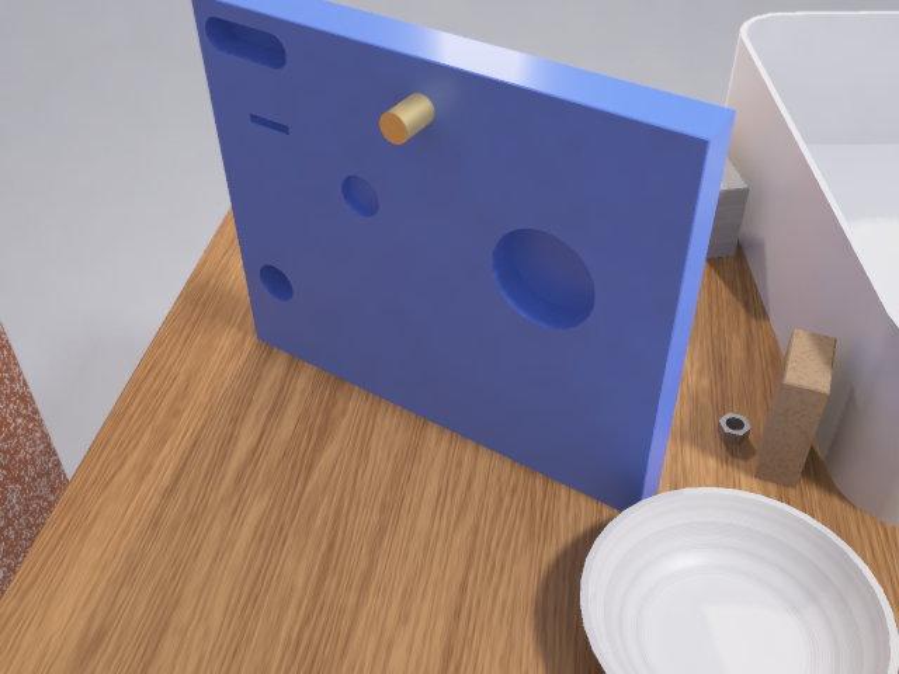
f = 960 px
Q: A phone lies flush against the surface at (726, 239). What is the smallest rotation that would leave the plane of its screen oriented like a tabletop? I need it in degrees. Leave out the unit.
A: 90
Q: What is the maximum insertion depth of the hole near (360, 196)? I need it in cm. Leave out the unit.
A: 0.5
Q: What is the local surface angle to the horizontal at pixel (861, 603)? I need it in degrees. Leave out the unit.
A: 56
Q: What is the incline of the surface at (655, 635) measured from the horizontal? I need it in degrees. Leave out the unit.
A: 0
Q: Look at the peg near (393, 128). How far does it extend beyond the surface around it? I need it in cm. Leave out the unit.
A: 1.7
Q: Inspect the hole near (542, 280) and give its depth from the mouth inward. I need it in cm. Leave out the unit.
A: 1.5
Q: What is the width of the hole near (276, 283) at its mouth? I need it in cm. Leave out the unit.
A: 2.1
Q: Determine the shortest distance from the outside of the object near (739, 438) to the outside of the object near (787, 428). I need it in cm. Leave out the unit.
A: 0.6
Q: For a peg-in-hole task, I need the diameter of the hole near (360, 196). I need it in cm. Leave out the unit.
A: 1.9
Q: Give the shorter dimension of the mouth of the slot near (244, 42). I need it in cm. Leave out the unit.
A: 1.5
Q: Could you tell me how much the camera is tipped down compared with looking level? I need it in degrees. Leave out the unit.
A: 41
